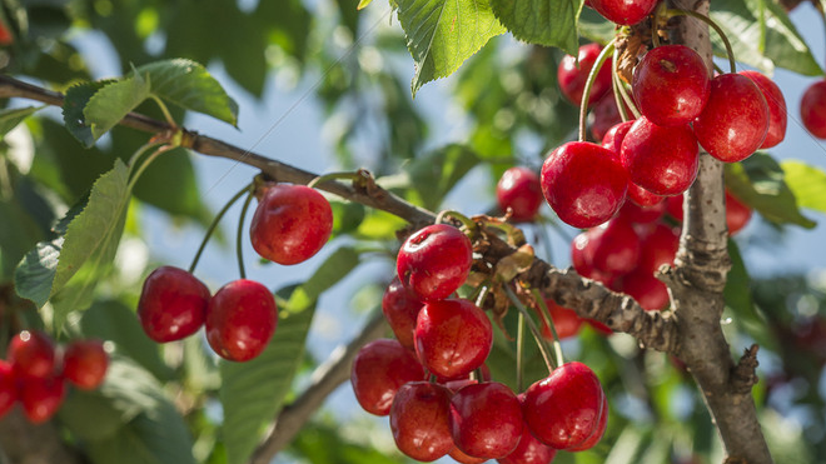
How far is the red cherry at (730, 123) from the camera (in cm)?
135.7
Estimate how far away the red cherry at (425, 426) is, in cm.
139.5
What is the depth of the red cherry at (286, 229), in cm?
140.4
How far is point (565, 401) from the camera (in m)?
1.388
